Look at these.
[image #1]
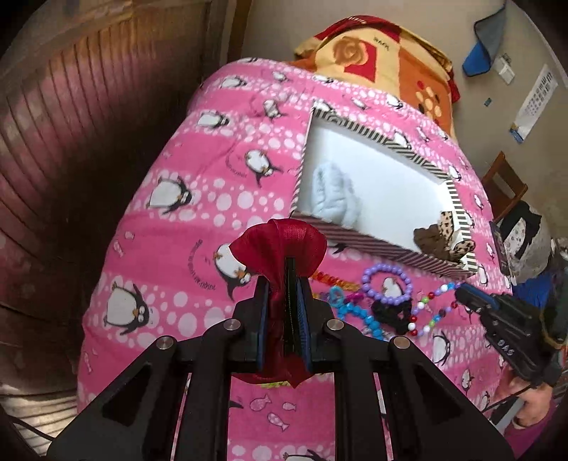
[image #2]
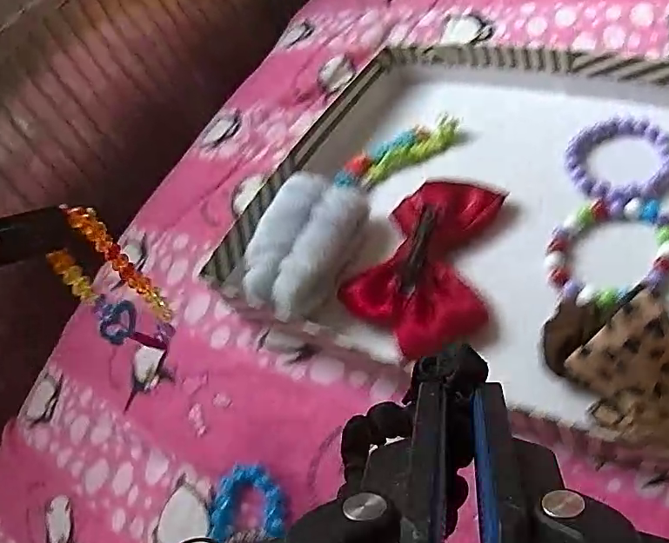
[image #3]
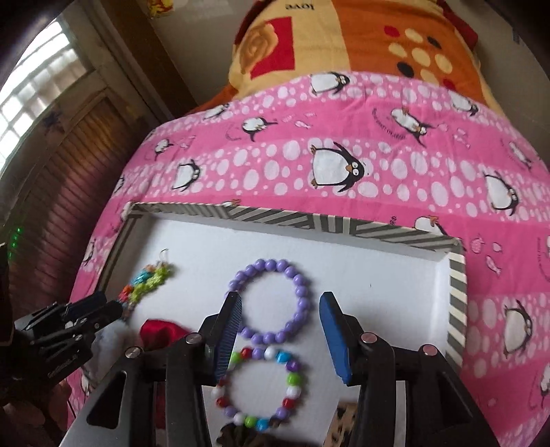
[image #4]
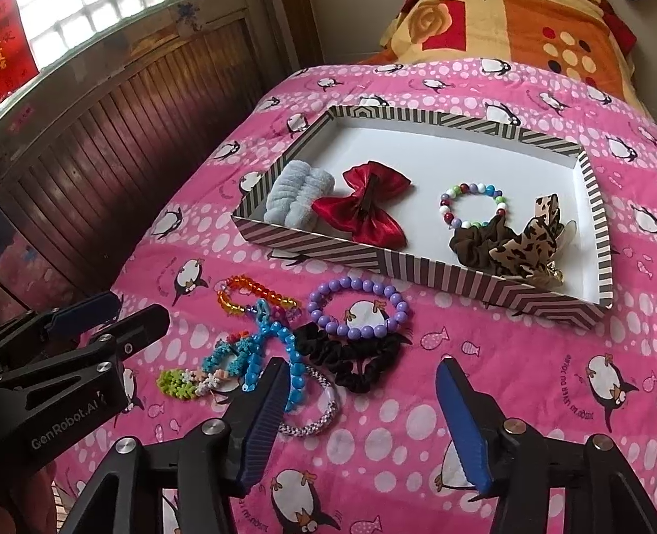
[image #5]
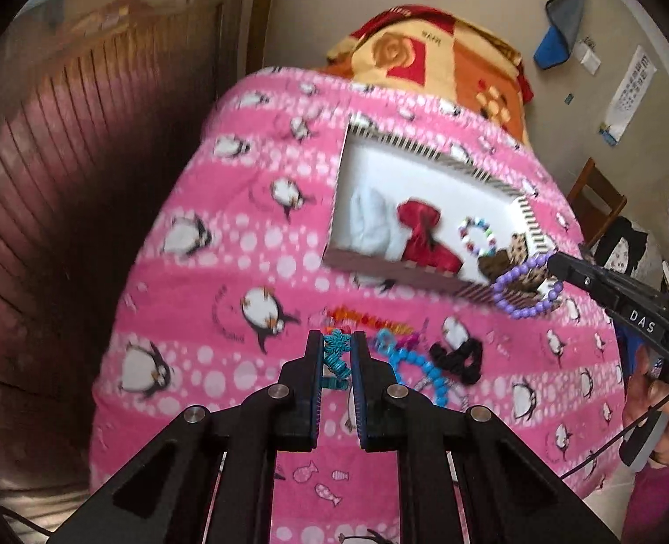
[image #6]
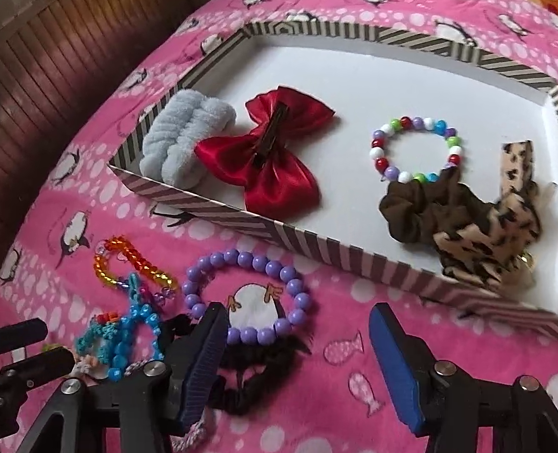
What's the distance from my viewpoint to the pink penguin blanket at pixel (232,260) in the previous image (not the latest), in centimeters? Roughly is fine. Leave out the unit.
24
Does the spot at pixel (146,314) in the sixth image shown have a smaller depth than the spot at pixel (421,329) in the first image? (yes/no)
yes
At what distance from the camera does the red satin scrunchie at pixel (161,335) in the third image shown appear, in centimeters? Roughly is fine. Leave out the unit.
15
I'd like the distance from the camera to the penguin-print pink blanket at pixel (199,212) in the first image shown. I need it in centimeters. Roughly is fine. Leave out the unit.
22
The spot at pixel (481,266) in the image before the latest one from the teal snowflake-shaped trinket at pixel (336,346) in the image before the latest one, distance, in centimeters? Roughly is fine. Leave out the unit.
25
